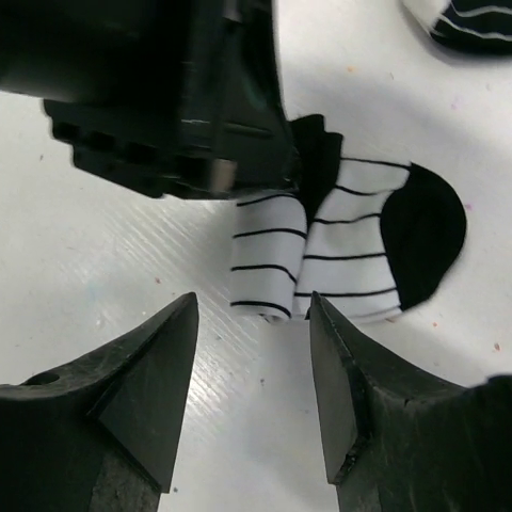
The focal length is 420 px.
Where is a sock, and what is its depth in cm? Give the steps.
Position in the image: (384, 228)
Opposite edges: (237, 222), (464, 236)
Apparent span = sqrt((464 - 237)^2 + (236 - 222)^2) = 227 px
True span ≈ 10.4 cm
Depth = focal length * true span / apparent span = 420 * 10.4 / 227 = 19.2 cm
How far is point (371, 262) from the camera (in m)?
0.192
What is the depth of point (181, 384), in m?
0.124
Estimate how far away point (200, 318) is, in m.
0.209
